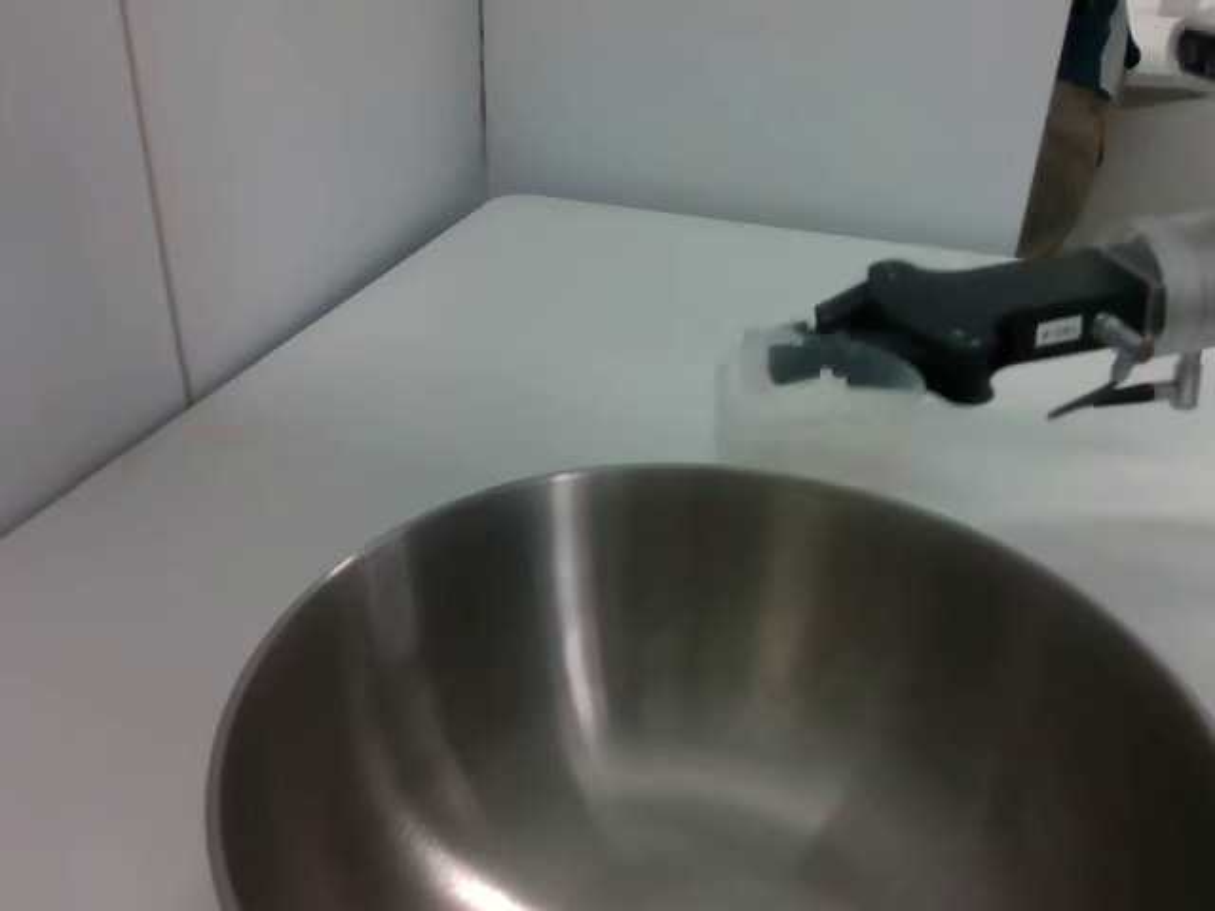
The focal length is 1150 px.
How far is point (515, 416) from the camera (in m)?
0.568
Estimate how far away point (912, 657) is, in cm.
33.5
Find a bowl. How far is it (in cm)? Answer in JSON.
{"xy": [610, 687], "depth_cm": 35.5}
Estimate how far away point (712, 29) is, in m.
0.787
